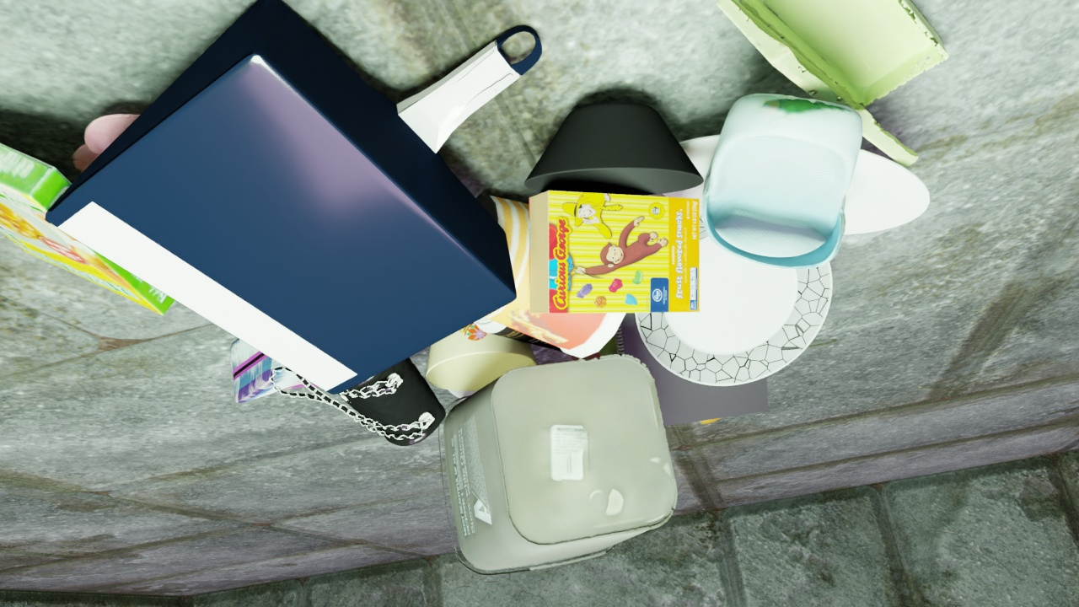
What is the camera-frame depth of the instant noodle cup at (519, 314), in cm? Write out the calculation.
Edge pixels: (478, 197), (607, 342)
Real size across the line of sight ≈ 16.4 cm
Apparent size = sqrt((607 - 478)^2 + (342 - 197)^2) = 194 px
Focal length ≈ 770 px
Depth = focal length * real size / apparent size = 770 * 16.4 / 194 = 65.1 cm
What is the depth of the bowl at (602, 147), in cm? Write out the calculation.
Edge pixels: (525, 180), (702, 181)
Real size across the line of sight ≈ 12.3 cm
Apparent size = sqrt((702 - 525)^2 + (181 - 180)^2) = 177 px
Depth = focal length * real size / apparent size = 770 * 12.3 / 177 = 53.5 cm
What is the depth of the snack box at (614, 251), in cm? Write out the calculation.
Edge pixels: (529, 252), (699, 251)
Real size across the line of sight ≈ 13.1 cm
Apparent size = sqrt((699 - 529)^2 + (252 - 251)^2) = 170 px
Depth = focal length * real size / apparent size = 770 * 13.1 / 170 = 59.3 cm
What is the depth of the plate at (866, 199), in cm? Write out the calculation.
Edge pixels: (686, 154), (927, 208)
Real size across the line of sight ≈ 19.3 cm
Apparent size = sqrt((927 - 686)^2 + (208 - 154)^2) = 247 px
Depth = focal length * real size / apparent size = 770 * 19.3 / 247 = 60.2 cm
